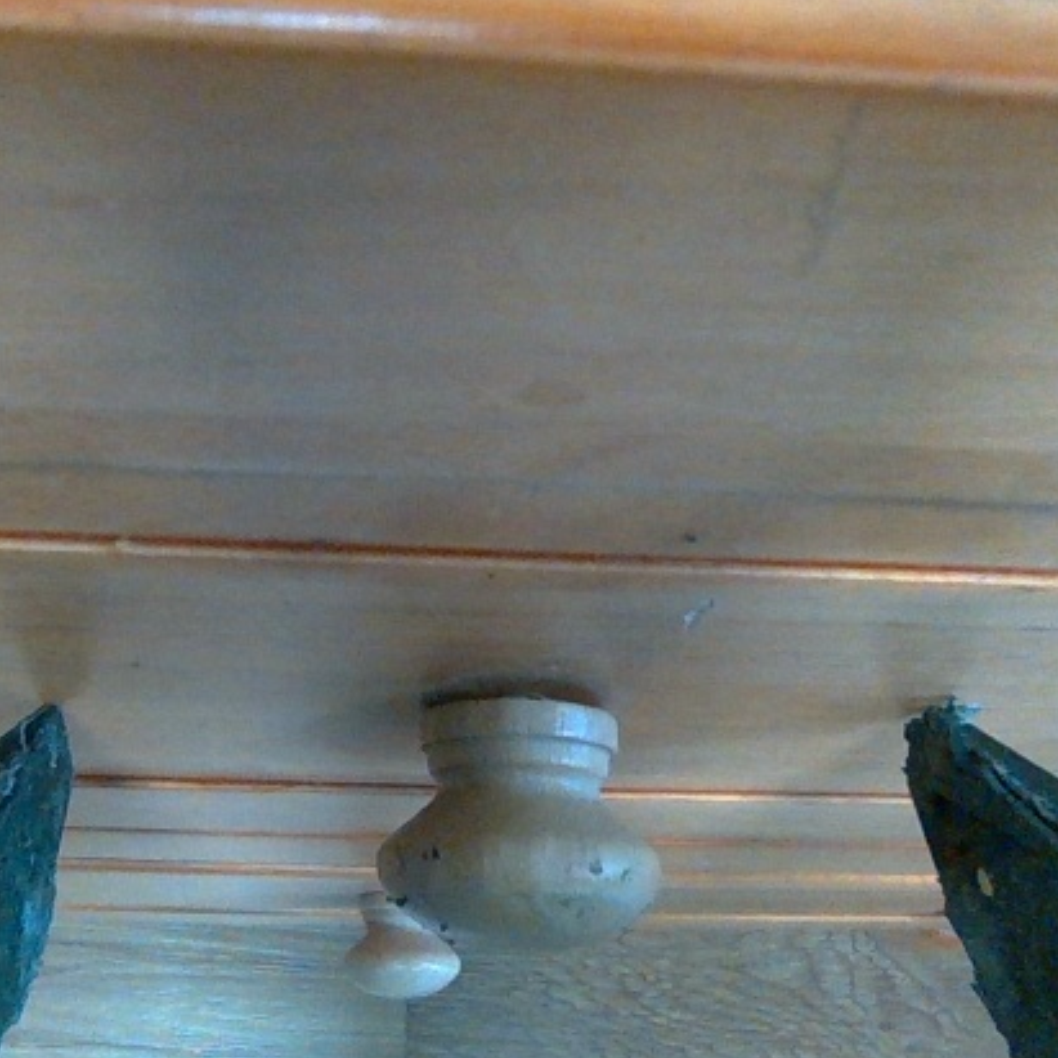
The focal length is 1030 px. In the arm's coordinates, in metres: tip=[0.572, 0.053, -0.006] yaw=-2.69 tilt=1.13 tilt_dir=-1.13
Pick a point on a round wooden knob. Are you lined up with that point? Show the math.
Round wooden knob: pixel (516, 825)
Spot straight below the gripper: (468, 729)
Gap right in the image ≈ 0.003 m
Gap up in the image ≈ -0.012 m
Image right, in the arm's axes = (cos(yaw), sin(yaw)) = (cos(-2.69), sin(-2.69)) = (-0.900, -0.436)
Image up, in the arm's axes = (-sin(yaw), cos(yaw)) = (0.436, -0.900)
Move = gap right × image right + gap up × image up = 0.003 × (-0.900, -0.436) + (-0.012) × (0.436, -0.900) = (-0.008, 0.009) m
Target = tip + move = (0.572, 0.053) + (-0.008, 0.009) = (0.564, 0.062) m
Length of the move = √((-0.008)² + 0.009²) = 0.012 m
Lined up (within 0.02 m)? 0.012 < 0.02, so yes
